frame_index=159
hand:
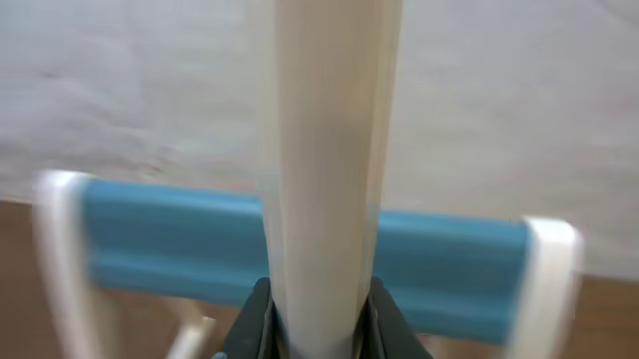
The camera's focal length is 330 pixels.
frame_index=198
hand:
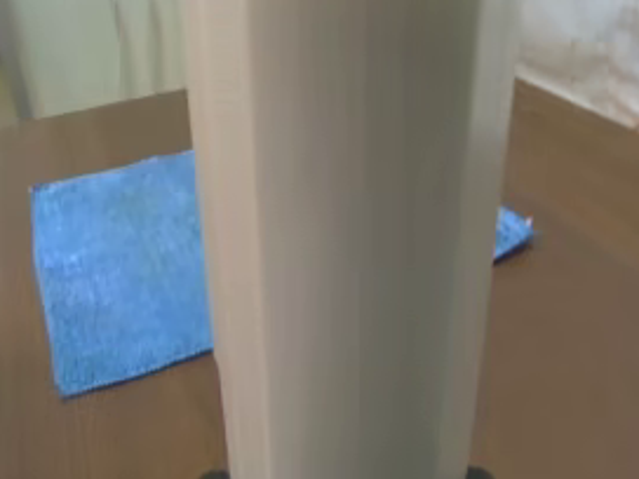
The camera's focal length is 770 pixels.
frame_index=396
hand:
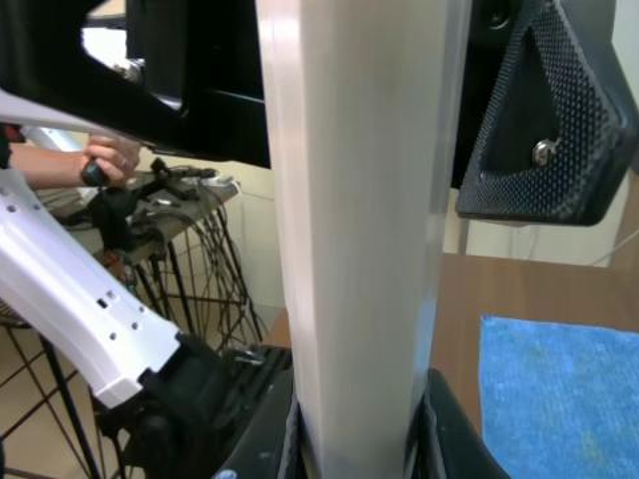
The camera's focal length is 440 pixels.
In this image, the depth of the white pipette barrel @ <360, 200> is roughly 5.7 cm.
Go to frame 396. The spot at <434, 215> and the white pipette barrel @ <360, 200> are 1.2 cm apart.
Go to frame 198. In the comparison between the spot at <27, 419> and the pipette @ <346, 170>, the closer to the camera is the pipette @ <346, 170>.
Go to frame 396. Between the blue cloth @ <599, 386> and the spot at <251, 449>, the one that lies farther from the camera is the blue cloth @ <599, 386>.
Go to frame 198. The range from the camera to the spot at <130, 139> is 75.0 cm.
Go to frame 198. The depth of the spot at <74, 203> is 62.8 cm.
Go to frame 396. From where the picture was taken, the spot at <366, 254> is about 6.1 cm away.
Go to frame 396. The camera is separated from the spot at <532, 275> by 74.3 cm.
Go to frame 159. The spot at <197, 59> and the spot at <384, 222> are 38.5 cm apart.
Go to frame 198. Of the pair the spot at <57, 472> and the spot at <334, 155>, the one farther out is the spot at <57, 472>.
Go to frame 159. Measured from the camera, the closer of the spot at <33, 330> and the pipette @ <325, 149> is the pipette @ <325, 149>.
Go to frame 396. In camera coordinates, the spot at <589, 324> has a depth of 61.4 cm.
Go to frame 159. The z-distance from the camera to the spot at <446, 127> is 43.9 cm.
